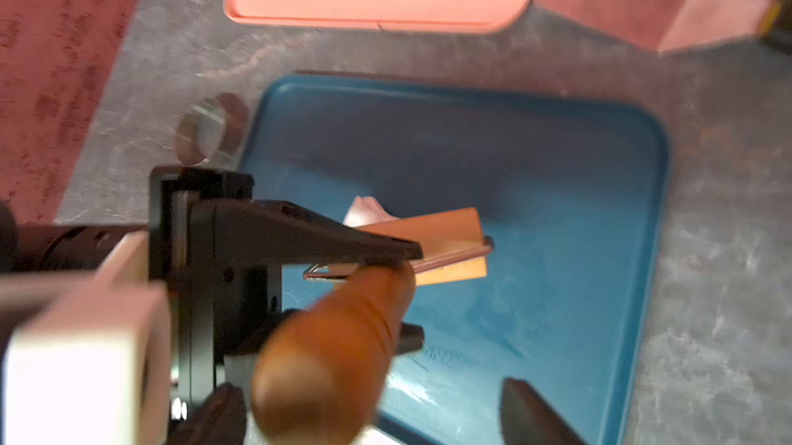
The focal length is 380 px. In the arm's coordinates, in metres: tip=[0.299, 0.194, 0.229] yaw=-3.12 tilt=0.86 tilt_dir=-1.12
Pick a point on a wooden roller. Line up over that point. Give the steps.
Wooden roller: pixel (331, 367)
Going straight down, the gripper lands at: (369, 405)
Offset right in the picture: about -0.001 m
Offset up in the picture: about 0.010 m
Picture right, in the arm's axes = (cos(yaw), sin(yaw)) = (cos(-3.12), sin(-3.12)) = (-1.000, -0.022)
Picture up, in the arm's axes = (-sin(yaw), cos(yaw)) = (0.022, -1.000)
Move = offset right * picture right + offset up * picture up = -0.001 * (-1.000, -0.022) + 0.010 * (0.022, -1.000) = (0.001, -0.010) m
Target = tip + move = (0.299, 0.194) + (0.001, -0.010) = (0.300, 0.184) m
Length of the move = sqrt(0.001^2 + (-0.010)^2) = 0.010 m
Already lined up (within 0.02 m)? 0.010 < 0.02, so yes
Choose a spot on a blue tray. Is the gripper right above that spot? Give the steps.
Blue tray: pixel (562, 182)
Going straight down, the gripper lands at: (369, 405)
Offset right in the picture: about 0.059 m
Offset up in the picture: about 0.111 m
Picture right, in the arm's axes = (cos(yaw), sin(yaw)) = (cos(-3.12), sin(-3.12)) = (-1.000, -0.022)
Picture up, in the arm's axes = (-sin(yaw), cos(yaw)) = (0.022, -1.000)
Move = offset right * picture right + offset up * picture up = 0.059 * (-1.000, -0.022) + 0.111 * (0.022, -1.000) = (-0.057, -0.112) m
Target = tip + move = (0.299, 0.194) + (-0.057, -0.112) = (0.242, 0.082) m
Length of the move = sqrt((-0.057)^2 + (-0.112)^2) = 0.126 m
Lined up (within 0.02 m)? 0.126 >= 0.02, so no
